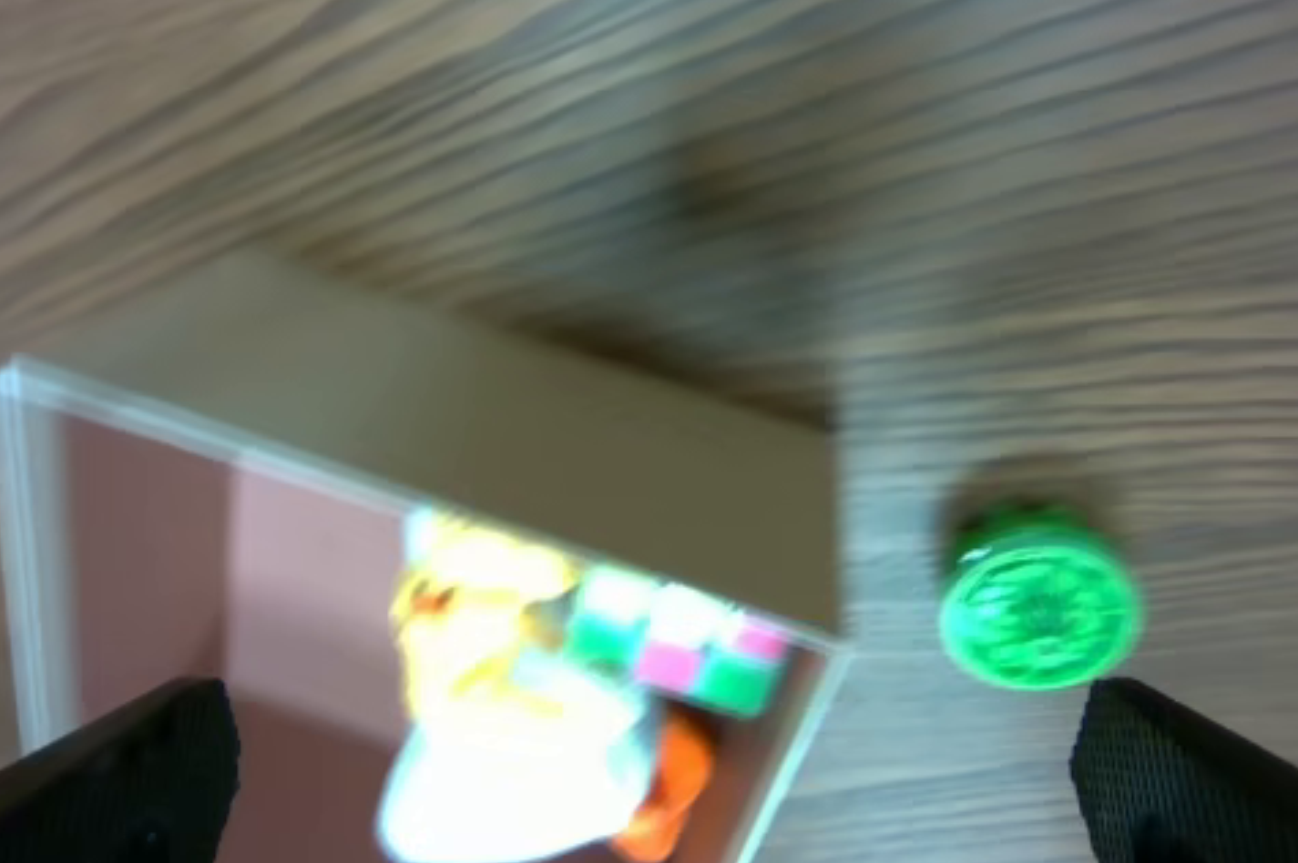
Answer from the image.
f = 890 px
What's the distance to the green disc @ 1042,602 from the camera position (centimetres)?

24.4 centimetres

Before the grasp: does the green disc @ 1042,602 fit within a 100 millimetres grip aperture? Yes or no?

Yes

